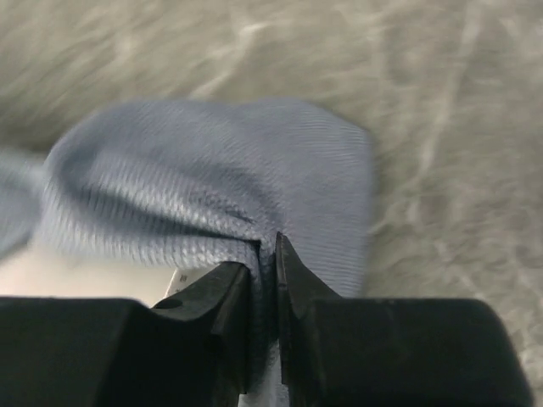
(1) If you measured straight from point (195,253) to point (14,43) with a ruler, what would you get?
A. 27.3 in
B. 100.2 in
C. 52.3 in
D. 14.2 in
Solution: D. 14.2 in
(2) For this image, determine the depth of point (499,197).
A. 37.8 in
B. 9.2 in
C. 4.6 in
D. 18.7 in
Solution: B. 9.2 in
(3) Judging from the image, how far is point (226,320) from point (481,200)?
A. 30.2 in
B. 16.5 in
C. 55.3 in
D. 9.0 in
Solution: D. 9.0 in
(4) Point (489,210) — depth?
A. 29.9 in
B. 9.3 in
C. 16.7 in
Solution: B. 9.3 in
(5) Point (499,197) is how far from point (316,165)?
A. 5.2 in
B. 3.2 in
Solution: A. 5.2 in
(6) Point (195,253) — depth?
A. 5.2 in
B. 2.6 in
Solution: A. 5.2 in
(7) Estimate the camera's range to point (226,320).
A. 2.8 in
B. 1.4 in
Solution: A. 2.8 in
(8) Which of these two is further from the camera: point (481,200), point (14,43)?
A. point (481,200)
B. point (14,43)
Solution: B. point (14,43)
